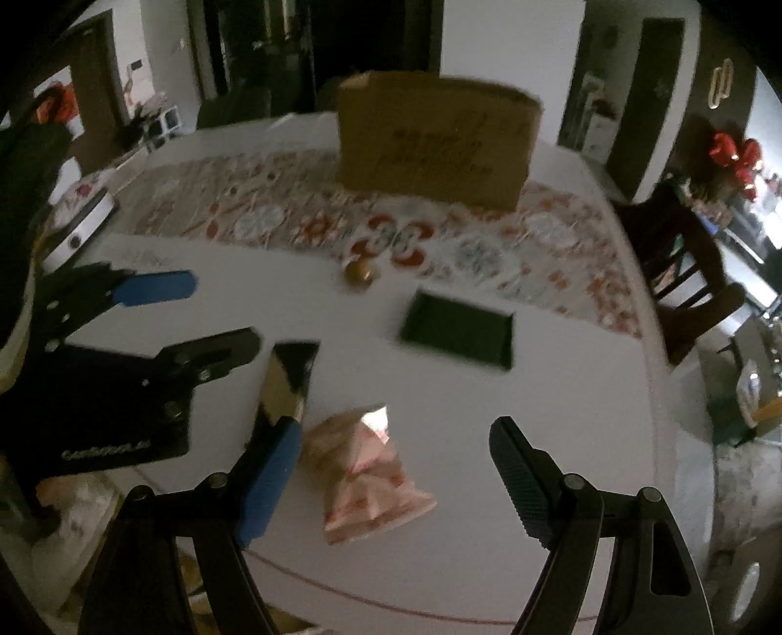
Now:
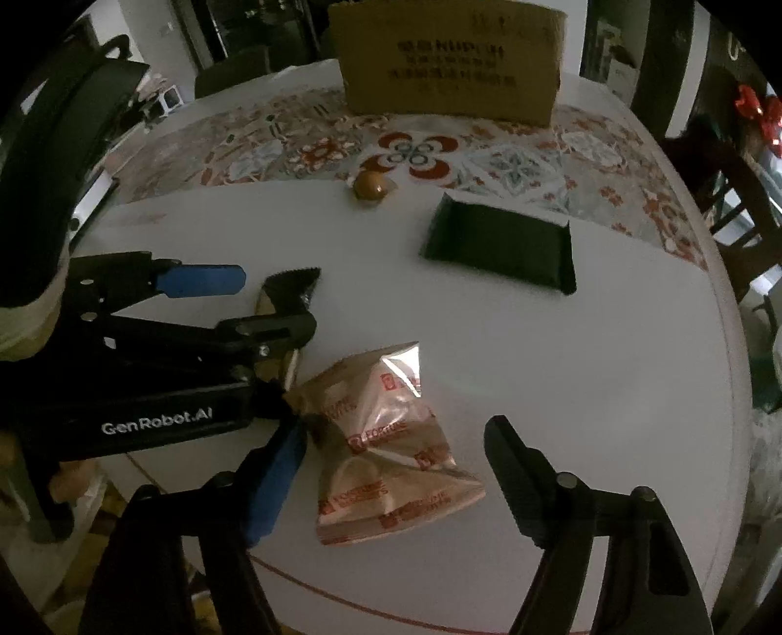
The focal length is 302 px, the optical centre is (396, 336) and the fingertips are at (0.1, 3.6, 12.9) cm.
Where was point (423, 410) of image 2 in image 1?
[391, 451]
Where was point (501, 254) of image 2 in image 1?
[458, 338]
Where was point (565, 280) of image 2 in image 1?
[506, 359]
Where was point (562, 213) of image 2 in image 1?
[512, 301]
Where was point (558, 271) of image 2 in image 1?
[501, 352]
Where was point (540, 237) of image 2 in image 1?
[490, 324]
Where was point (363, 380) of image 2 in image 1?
[351, 431]
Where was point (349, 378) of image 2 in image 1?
[342, 430]
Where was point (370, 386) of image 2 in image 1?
[356, 435]
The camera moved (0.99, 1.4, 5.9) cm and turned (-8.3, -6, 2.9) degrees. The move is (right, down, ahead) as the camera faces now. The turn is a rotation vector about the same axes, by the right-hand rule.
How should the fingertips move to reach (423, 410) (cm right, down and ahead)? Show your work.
Same point in image 1: (391, 451)
Lens distortion: small
Without the rotation = (391, 451) rotated by (8.3, 6, -2.9) degrees = (427, 403)
Disparity in y = 403 - 410 = -7 px, too small to triangulate
Depth ≈ 11.9 cm
Right of the camera = (x - centre x) * depth / focal length = (423 - 396) * 11.9 / 302 = 1.1 cm
Down from the camera = (y - centre y) * depth / focal length = (410 - 336) * 11.9 / 302 = 2.9 cm
Offset = (right, down, depth) - fingertips = (1.1, 2.9, 11.9) - (0.1, 3.6, 12.9) = (1.0, -0.7, -1.0) cm
Between the fingers? yes
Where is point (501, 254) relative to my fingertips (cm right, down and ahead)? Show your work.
Same point in image 1: (458, 338)
Lens distortion: too large to triangulate
Depth ≈ 15.7 cm
Right of the camera ≈ 5.9 cm
Down from the camera ≈ -4.6 cm
Offset = (right, down, depth) - fingertips = (5.9, -4.6, 15.7) - (0.1, 3.6, 12.9) = (5.8, -8.2, 2.8) cm
Between the fingers? no
